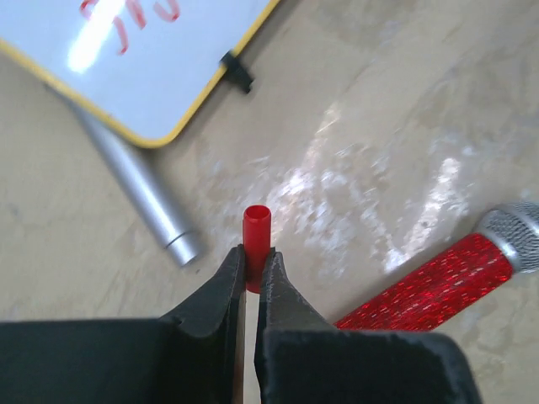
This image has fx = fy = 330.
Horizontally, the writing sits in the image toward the left.
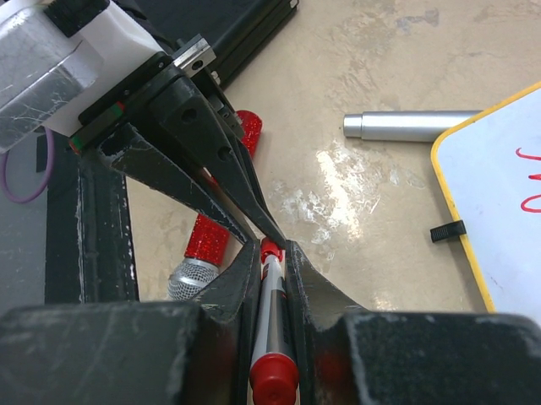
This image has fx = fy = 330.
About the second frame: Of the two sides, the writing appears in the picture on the right.
